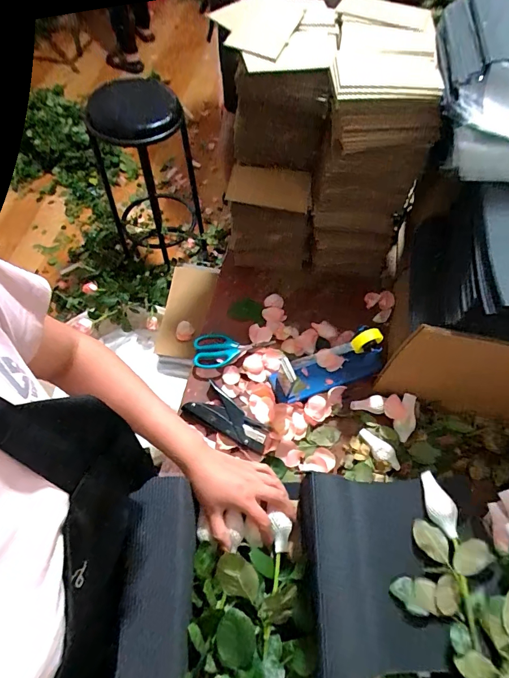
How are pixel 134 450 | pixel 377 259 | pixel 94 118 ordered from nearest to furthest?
pixel 134 450, pixel 377 259, pixel 94 118

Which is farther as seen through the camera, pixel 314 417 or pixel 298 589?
pixel 314 417

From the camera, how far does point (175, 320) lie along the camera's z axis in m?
0.866

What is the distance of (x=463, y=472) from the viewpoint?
65.0 centimetres

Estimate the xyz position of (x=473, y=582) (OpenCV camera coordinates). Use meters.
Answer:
(0.279, 0.311, 0.490)

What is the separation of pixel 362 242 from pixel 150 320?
780 mm

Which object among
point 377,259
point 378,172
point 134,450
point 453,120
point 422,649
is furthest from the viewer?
point 377,259

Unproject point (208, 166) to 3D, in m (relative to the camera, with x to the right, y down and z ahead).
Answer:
(-0.251, -0.938, 2.086)

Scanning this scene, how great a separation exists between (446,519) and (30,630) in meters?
0.478

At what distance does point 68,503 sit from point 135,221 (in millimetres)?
1456

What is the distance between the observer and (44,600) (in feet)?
0.804

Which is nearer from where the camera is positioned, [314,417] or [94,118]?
[314,417]

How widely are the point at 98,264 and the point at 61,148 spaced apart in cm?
73.0

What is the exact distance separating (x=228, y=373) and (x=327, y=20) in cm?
59.4

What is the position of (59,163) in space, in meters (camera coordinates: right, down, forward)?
(-1.003, -0.904, 1.972)

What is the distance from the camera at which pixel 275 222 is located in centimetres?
74.7

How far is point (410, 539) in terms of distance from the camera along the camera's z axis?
52.2 centimetres

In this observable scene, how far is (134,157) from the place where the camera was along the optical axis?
6.500 feet

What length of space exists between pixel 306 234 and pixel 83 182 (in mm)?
1670

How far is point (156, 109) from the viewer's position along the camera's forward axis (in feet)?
3.790

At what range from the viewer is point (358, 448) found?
26.05 inches

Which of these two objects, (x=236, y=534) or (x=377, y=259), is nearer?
(x=236, y=534)

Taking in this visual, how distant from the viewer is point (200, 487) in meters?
0.512
